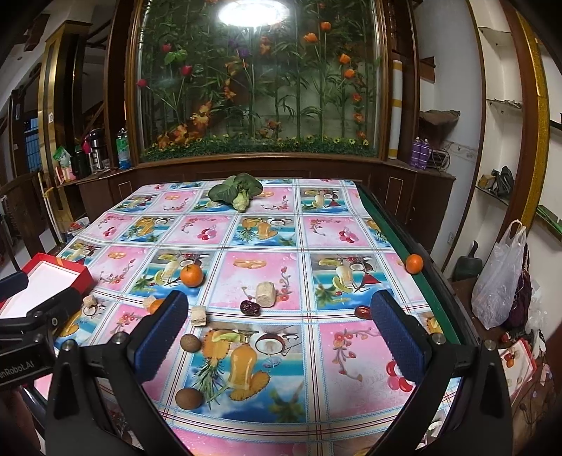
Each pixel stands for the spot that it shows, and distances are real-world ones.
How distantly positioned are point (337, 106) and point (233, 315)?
1441 millimetres

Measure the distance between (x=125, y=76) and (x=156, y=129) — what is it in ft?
1.76

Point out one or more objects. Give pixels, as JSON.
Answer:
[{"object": "white plastic bag", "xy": [499, 281]}]

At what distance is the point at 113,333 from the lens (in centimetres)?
20.5

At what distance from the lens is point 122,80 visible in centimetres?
108.7

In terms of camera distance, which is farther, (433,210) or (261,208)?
(433,210)

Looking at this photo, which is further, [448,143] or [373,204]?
[448,143]

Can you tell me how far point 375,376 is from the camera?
176 mm

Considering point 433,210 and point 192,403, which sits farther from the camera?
point 433,210

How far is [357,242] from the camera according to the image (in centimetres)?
41.1

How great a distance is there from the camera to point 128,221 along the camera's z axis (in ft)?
1.60

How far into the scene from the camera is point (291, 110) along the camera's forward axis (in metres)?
1.26

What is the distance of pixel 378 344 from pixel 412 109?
1592 mm

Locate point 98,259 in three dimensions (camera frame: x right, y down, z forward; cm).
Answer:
(-38.8, 6.0, 34.3)

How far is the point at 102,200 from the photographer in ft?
4.15

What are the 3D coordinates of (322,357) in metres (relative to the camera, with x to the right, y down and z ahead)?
(0.049, 0.140, 0.206)

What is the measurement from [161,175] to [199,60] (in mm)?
858

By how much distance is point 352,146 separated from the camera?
4.340 ft
